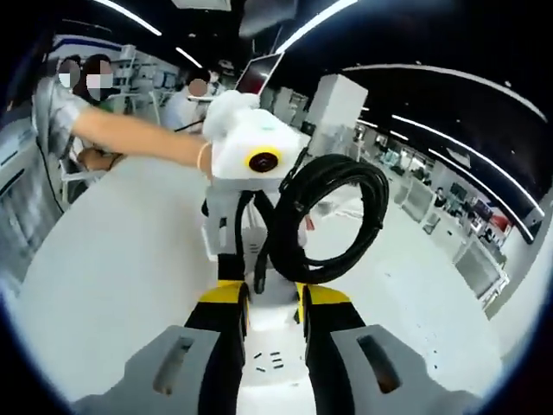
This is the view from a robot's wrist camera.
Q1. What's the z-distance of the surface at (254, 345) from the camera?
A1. I'd say 12.9 centimeters.

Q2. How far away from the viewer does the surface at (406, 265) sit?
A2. Maybe 38.3 centimeters.

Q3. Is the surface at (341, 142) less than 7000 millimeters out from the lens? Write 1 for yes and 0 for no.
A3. 1

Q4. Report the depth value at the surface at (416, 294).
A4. I'd say 29.5 centimeters.

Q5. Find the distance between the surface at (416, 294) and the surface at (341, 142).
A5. It's about 342.5 centimeters.

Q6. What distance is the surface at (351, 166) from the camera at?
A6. Estimated at 9.1 centimeters.

